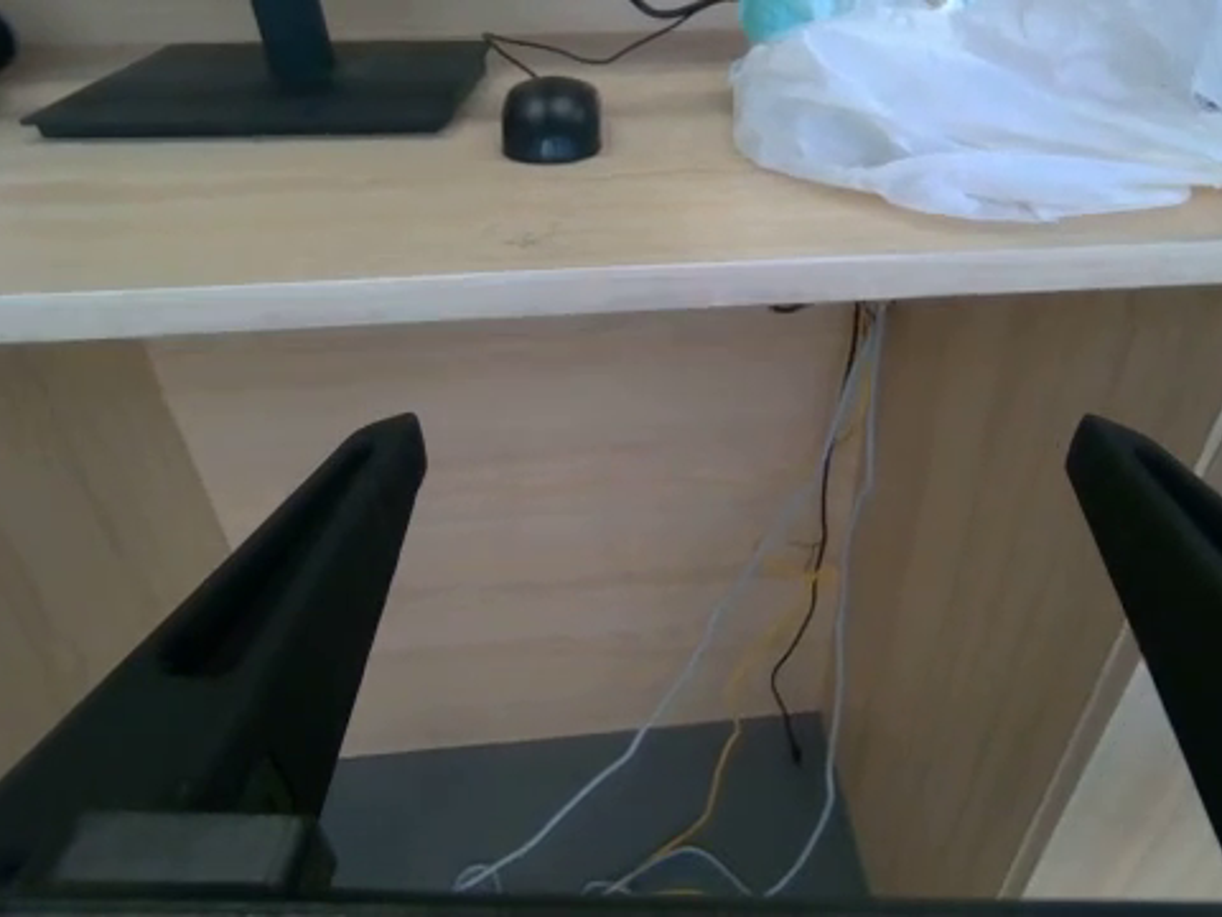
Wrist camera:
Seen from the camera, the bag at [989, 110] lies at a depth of 34.6 cm.
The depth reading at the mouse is 41.7 cm.
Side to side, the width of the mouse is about 4.9 cm.
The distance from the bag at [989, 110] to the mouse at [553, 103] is 21.2 cm.
